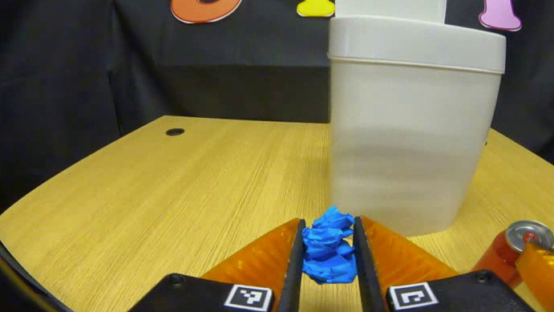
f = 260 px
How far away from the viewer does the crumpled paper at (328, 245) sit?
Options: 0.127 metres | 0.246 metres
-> 0.127 metres
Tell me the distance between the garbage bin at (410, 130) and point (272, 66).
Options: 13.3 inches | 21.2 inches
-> 21.2 inches
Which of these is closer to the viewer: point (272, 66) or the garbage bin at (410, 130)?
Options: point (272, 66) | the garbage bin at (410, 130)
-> the garbage bin at (410, 130)
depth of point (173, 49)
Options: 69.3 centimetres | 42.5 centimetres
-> 69.3 centimetres
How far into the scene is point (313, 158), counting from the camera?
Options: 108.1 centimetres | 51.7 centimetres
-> 51.7 centimetres
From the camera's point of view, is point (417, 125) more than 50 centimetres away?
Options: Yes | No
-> No
